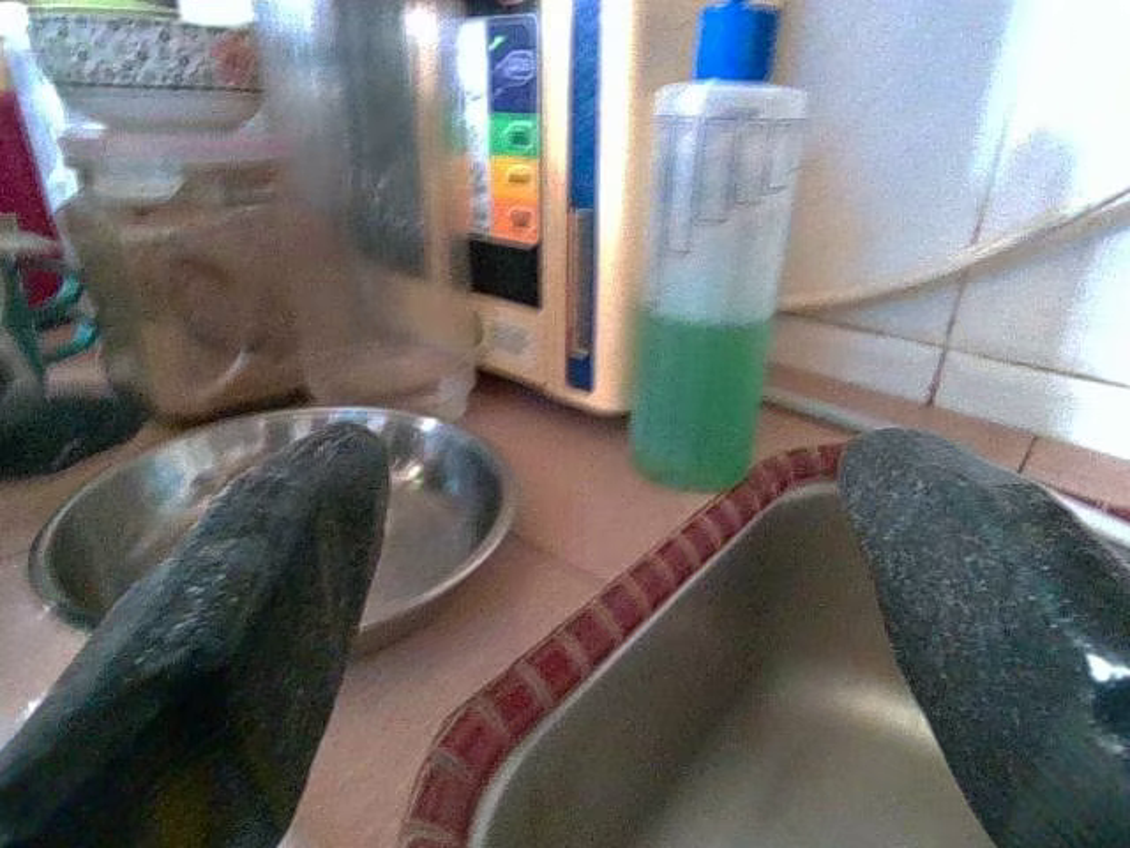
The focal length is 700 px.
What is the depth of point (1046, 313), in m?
0.36
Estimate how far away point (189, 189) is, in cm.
31.8
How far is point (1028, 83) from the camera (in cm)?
33.9
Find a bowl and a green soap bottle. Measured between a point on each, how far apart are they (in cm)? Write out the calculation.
Bowl: at (426, 513), depth: about 29.6 cm
Green soap bottle: at (707, 301), depth: about 28.1 cm
Gap in the image plane: about 14.5 cm
Depth gap = 29.6 - 28.1 = 1.5 cm
Straight-line distance = sqrt(gap in the image plane^2 + depth gap^2) = sqrt(14.5^2 + 1.5^2) = 14.6 cm
